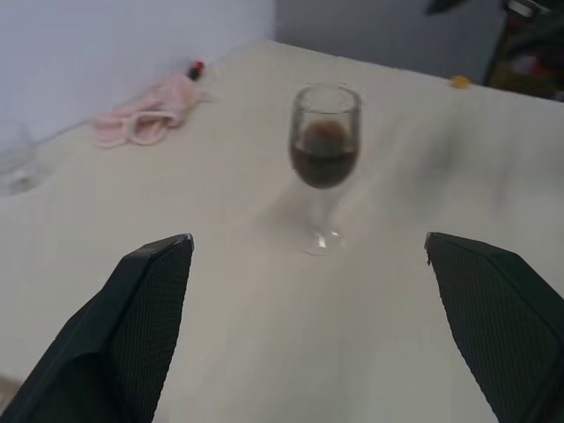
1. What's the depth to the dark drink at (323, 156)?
It's about 12.5 in away.
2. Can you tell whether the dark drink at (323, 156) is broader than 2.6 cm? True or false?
True
